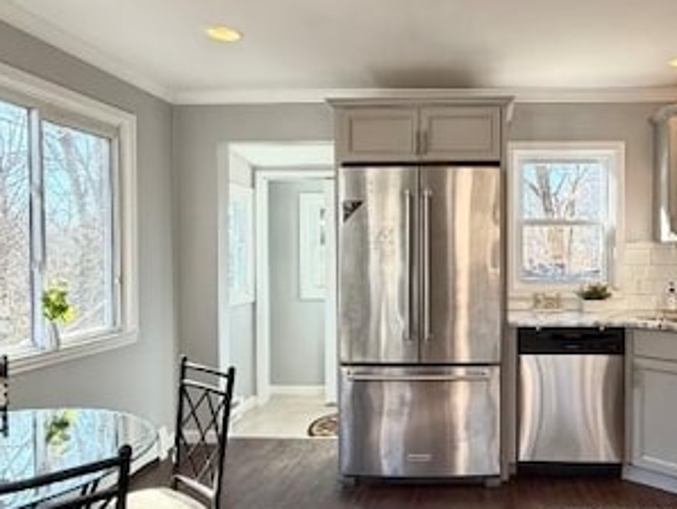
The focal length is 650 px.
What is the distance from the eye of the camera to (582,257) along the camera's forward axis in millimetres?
4088

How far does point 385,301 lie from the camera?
3.62 meters

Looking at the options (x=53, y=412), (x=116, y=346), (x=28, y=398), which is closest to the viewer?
(x=53, y=412)

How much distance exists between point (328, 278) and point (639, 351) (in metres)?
3.07

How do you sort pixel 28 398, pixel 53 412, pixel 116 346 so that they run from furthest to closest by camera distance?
pixel 116 346
pixel 28 398
pixel 53 412

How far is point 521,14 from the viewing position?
286cm

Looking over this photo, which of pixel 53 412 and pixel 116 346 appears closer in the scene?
pixel 53 412

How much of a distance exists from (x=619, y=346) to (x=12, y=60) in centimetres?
331

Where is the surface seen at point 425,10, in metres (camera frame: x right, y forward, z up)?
(0.41, 2.88, 1.08)

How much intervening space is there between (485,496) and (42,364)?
229cm

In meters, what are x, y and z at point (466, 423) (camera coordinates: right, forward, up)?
(0.73, 3.56, -0.95)

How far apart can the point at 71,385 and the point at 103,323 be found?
0.53 m

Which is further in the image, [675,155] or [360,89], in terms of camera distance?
[360,89]

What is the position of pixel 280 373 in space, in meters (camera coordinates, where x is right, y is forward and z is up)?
(-0.47, 6.13, -1.09)

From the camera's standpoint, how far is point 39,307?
353 cm

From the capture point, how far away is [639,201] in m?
3.95

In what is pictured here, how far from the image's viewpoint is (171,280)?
4.67 metres

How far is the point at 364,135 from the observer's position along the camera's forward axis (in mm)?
3669

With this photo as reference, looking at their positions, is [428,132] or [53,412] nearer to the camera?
[53,412]

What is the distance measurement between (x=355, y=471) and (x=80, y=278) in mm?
1830

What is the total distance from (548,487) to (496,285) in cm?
118

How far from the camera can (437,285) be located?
356 centimetres

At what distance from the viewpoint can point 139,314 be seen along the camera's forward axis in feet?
14.0
